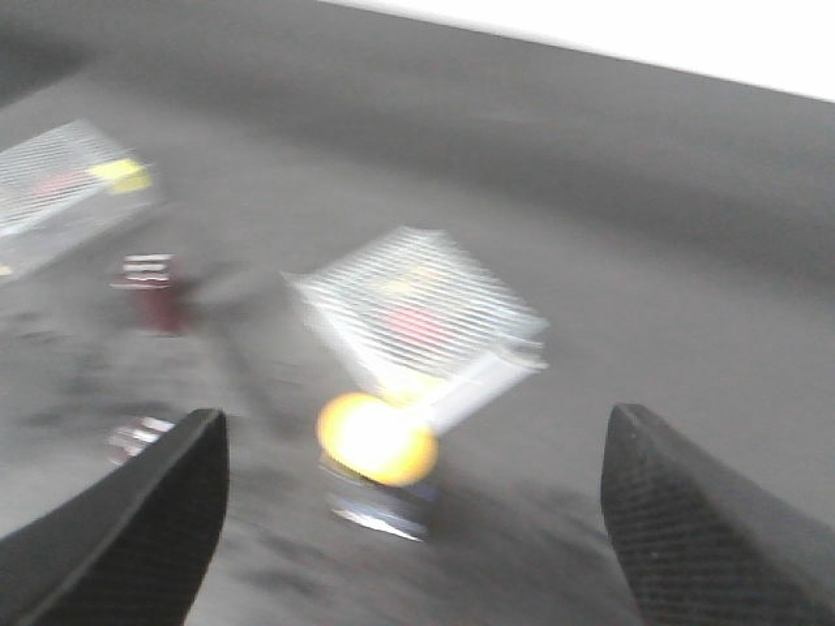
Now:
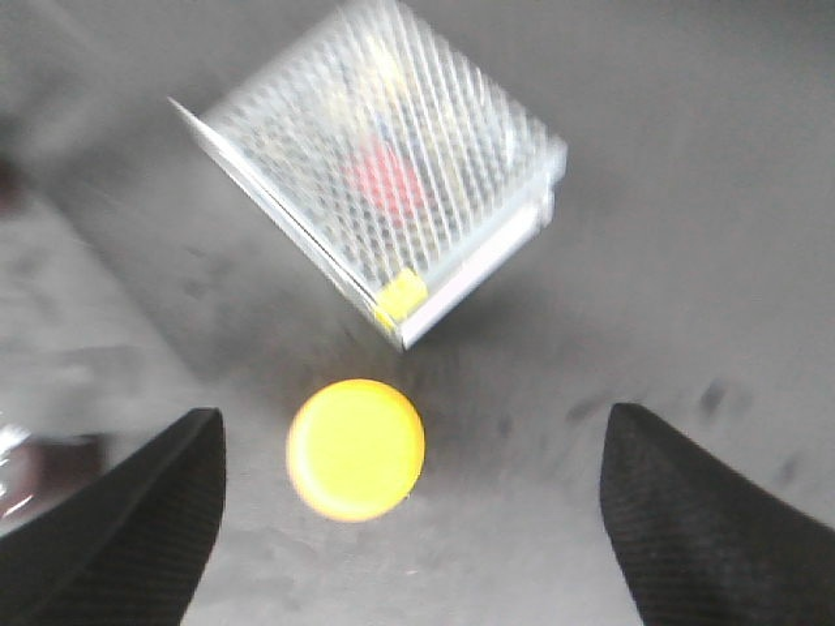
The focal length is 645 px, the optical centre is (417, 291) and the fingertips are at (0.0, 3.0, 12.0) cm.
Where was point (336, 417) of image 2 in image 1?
[364, 419]
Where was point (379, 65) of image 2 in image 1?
[417, 263]
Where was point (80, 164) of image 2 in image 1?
[231, 309]
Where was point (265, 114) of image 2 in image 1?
[340, 283]
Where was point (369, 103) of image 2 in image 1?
[409, 283]
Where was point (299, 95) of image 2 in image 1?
[363, 275]
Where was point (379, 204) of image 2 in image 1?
[410, 336]
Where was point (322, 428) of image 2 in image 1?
[353, 424]
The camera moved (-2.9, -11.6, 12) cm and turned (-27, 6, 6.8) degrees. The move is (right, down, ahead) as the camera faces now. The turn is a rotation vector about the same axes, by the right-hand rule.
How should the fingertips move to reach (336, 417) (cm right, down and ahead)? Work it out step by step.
In image 1: (364, 419)
Lens distortion: small
Corrected for the turn = (364, 419) rotated by (27, -6, -6.8) degrees = (290, 119)
Disparity in y = 119 - 417 = -298 px
Pixels from centre = 119 - 291 = -172 px
Depth = (focal length * move down - pixels from centre * move ahead) / disparity = (645 * (-11.6) - (-172) * 12) / (-298) = (-7482 - (-2064)) / (-298) = -5418 / (-298) = 18.2 cm
Right of the camera = (x - centre x) * depth / focal length = (336 - 417) * 18.2 / 645 = -2.3 cm
Down from the camera = (y - centre y) * depth / focal length = (417 - 291) * 18.2 / 645 = 3.6 cm
Offset = (right, down, depth) - fingertips = (-2.3, 3.6, 18.2) - (0.0, 3.0, 12.0) = (-2.3, 0.6, 6.2) cm
Would the fingertips close on that exact spot? no
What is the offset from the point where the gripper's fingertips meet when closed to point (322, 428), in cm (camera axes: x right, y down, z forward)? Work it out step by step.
In image 1: (353, 424)
Lens distortion: small
Corrected for the turn = (353, 424) rotated by (27, -6, -6.8) degrees = (280, 125)
Disparity in y = 125 - 428 = -303 px
Pixels from centre = 125 - 291 = -166 px
Depth = (focal length * move down - pixels from centre * move ahead) / disparity = (645 * (-11.6) - (-166) * 12) / (-303) = (-7482 - (-1992)) / (-303) = -5490 / (-303) = 18.1 cm
Right of the camera = (x - centre x) * depth / focal length = (322 - 417) * 18.1 / 645 = -2.7 cm
Down from the camera = (y - centre y) * depth / focal length = (428 - 291) * 18.1 / 645 = 3.8 cm
Offset = (right, down, depth) - fingertips = (-2.7, 3.8, 18.1) - (0.0, 3.0, 12.0) = (-2.7, 0.8, 6.1) cm
Would the fingertips close on that exact spot? no
